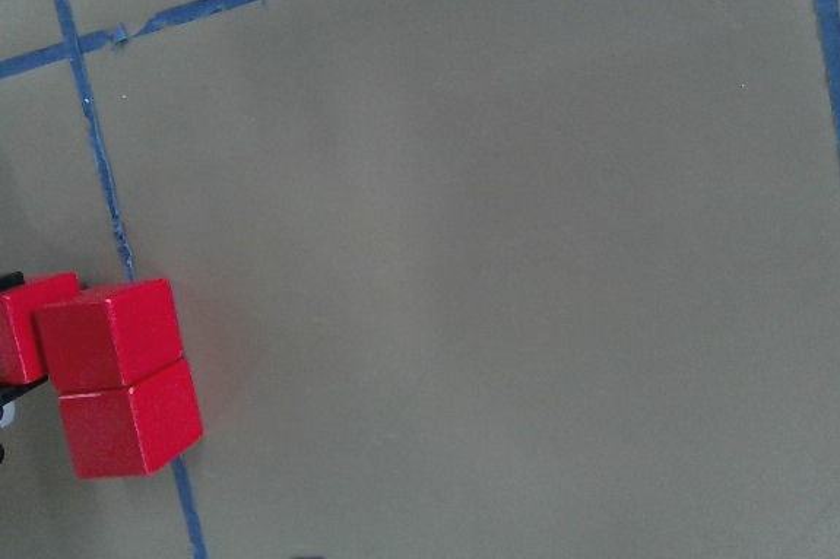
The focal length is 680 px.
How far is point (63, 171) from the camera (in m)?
0.408
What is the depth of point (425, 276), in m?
0.363
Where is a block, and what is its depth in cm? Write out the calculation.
Position in the image: (127, 431)
Endpoints: (122, 388), (148, 473)
Size in pixels = sqrt((148 - 122)^2 + (473 - 388)^2) = 89 px
True size ≈ 4.8 cm
Distance = focal length * true size / size in pixels = 680 * 4.8 / 89 = 36.7 cm
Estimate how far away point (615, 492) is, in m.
0.354
